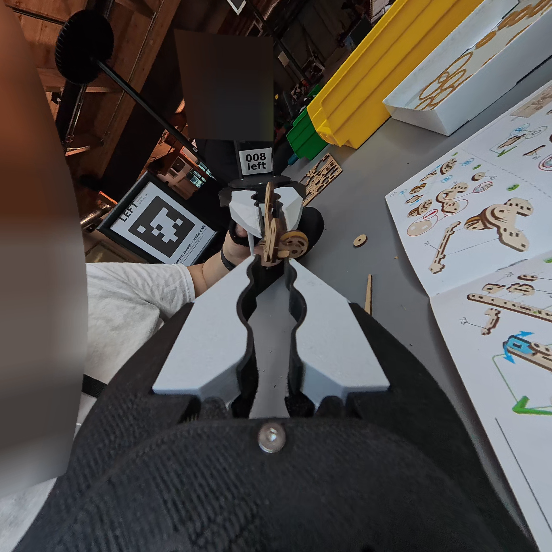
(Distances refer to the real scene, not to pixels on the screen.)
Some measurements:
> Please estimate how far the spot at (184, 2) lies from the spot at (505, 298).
About 573.3 cm apart.
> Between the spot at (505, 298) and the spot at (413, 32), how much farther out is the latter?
Roughly 21.8 cm farther from the camera.
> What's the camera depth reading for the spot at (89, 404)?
Approximately 25.8 cm.
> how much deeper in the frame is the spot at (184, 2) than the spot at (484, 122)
About 340.1 cm further away.
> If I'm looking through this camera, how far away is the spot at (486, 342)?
Around 10.6 cm.
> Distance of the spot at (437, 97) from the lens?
Its depth is about 30.2 cm.
